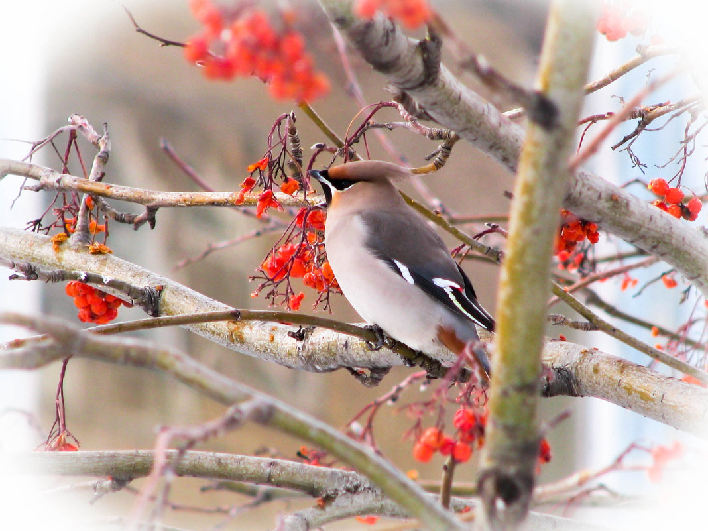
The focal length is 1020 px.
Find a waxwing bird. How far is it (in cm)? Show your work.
Pixel: (396, 260)
Endpoints: (330, 169), (487, 373)
Size in the image = √((487 − 330)² + (373 − 169)²) = 257 px
Actual size ≈ 16.0 cm
Distance = focal length × actual size ÷ size in the image = 1020 × 16.0 ÷ 257 = 63.5 cm
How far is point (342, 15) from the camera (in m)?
0.37
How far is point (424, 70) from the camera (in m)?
0.40
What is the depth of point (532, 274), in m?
0.36
